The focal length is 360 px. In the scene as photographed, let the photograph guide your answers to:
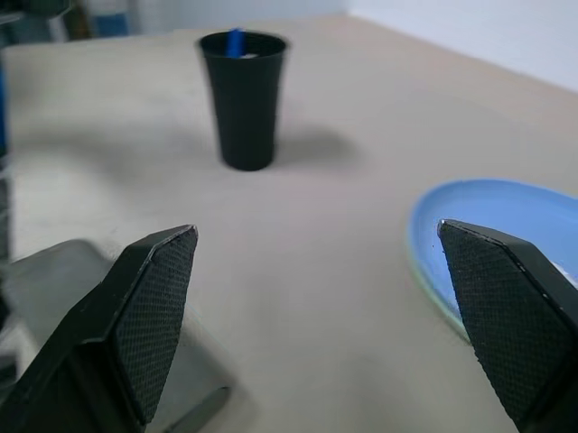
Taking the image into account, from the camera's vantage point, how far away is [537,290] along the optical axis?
0.06 meters

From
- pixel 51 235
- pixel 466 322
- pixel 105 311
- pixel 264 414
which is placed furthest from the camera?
pixel 51 235

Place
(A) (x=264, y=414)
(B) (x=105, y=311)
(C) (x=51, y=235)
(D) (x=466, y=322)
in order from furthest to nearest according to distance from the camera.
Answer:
(C) (x=51, y=235) → (A) (x=264, y=414) → (D) (x=466, y=322) → (B) (x=105, y=311)

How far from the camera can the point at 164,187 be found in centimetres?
33.8

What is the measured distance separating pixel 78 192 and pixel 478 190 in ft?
1.20

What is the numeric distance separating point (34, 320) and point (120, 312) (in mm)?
199

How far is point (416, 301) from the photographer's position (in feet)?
0.78

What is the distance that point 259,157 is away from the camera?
0.35 m

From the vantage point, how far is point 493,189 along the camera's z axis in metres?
0.32

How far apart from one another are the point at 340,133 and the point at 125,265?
382 mm

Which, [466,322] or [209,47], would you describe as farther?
[209,47]

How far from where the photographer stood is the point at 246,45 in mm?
343

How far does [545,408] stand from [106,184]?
0.36 m

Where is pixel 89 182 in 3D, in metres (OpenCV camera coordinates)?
(-0.189, -0.034, 0.344)

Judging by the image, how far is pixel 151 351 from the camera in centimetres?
7.1

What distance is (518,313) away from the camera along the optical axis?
0.222 feet

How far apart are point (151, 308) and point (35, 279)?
0.695 ft

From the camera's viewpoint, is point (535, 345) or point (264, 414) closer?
point (535, 345)

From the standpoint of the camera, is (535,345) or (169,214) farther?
(169,214)

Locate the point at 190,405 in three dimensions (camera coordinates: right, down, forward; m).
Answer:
(-0.046, 0.092, 0.174)

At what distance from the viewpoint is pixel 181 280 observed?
0.298 ft

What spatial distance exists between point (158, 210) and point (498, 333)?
0.29 meters

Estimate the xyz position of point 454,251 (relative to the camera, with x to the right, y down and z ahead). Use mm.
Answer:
(45, 9, 94)
